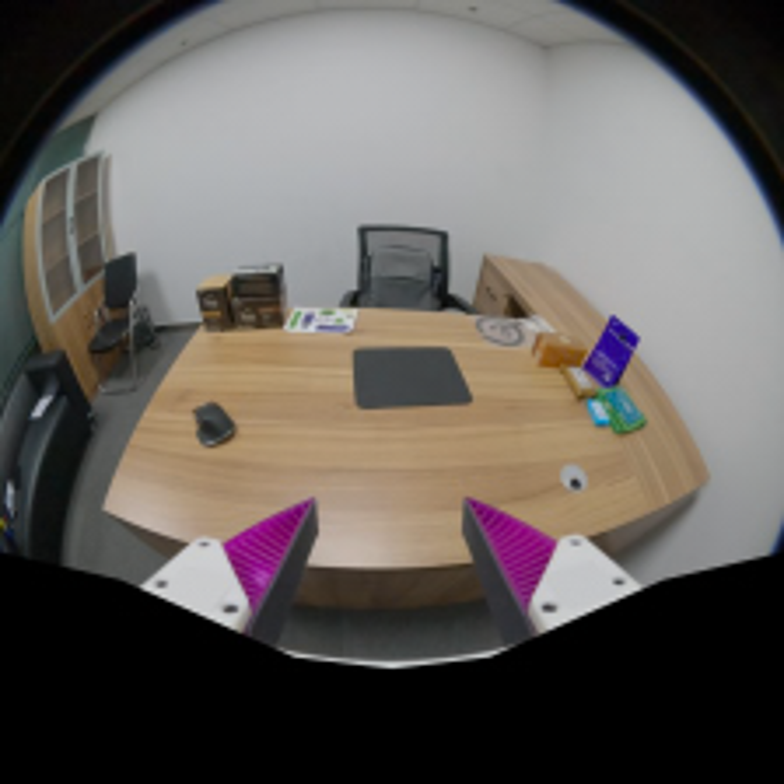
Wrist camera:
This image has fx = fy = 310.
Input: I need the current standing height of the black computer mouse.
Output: 42 mm
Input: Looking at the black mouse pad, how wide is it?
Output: 245 mm
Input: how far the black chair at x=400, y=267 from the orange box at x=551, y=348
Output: 740 mm
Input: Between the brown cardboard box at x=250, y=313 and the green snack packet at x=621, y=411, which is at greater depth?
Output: the brown cardboard box
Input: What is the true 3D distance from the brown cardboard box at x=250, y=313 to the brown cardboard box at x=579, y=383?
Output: 914 mm
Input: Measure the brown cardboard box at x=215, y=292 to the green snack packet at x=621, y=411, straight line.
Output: 1138 mm
